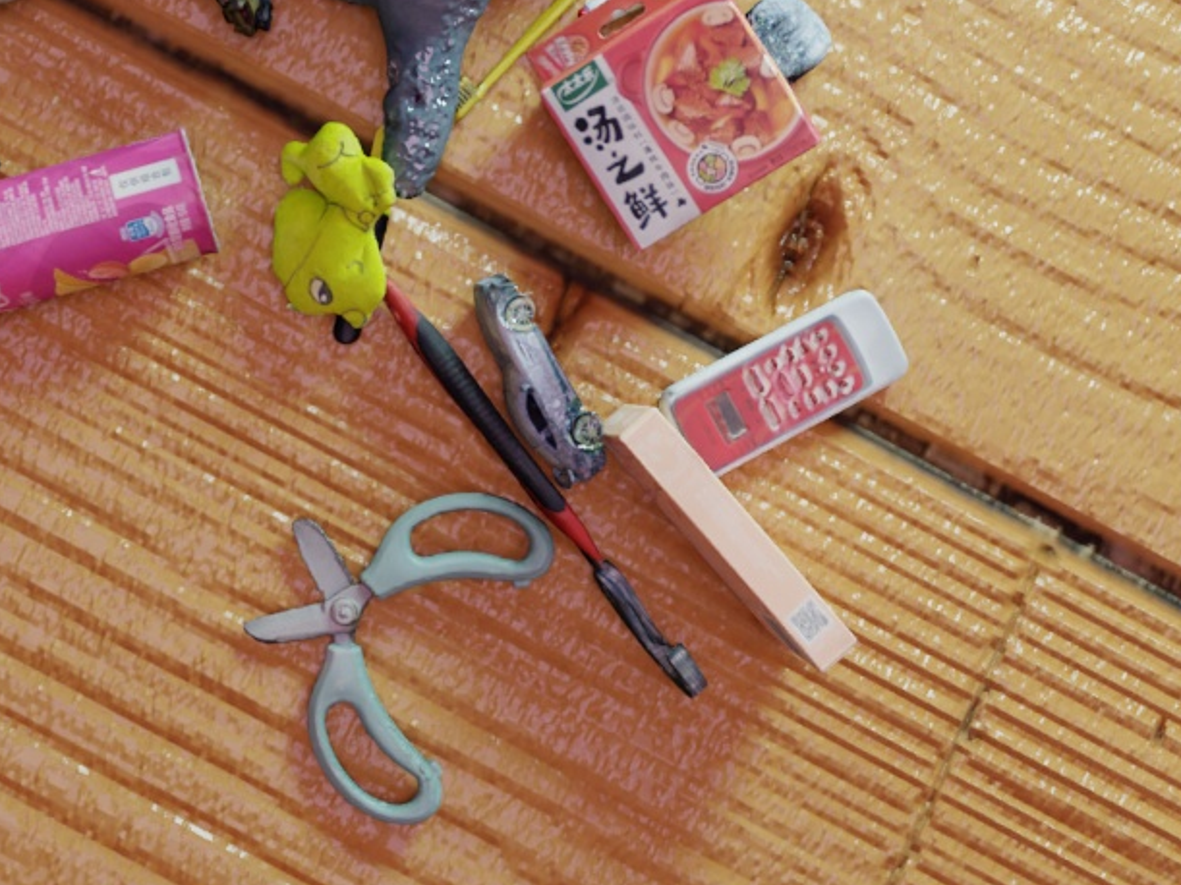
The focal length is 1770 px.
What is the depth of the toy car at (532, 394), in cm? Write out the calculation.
Edges: (475, 283), (590, 479)
Actual span ≈ 12.1 cm
Apparent span = √((590 − 475)² + (479 − 283)²) = 227 px
Depth = focal length × actual span / apparent span = 1770 × 12.1 / 227 = 94.3 cm
